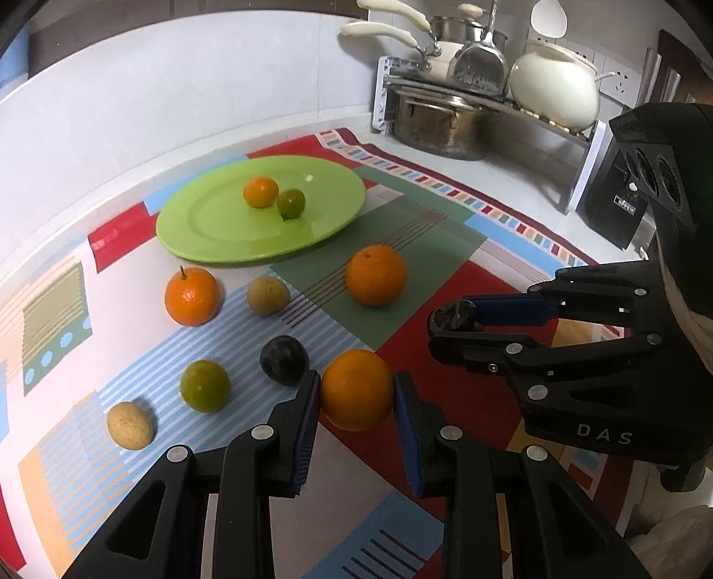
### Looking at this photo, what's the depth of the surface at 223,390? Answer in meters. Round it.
0.13

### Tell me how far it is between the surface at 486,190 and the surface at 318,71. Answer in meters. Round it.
0.33

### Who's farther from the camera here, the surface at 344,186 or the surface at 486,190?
surface at 486,190

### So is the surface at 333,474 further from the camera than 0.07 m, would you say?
yes

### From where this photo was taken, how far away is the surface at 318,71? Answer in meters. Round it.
0.37

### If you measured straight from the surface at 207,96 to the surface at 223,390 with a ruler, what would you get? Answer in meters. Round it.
0.36

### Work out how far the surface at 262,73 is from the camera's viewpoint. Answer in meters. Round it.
0.31

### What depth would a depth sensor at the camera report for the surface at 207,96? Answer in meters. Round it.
0.28

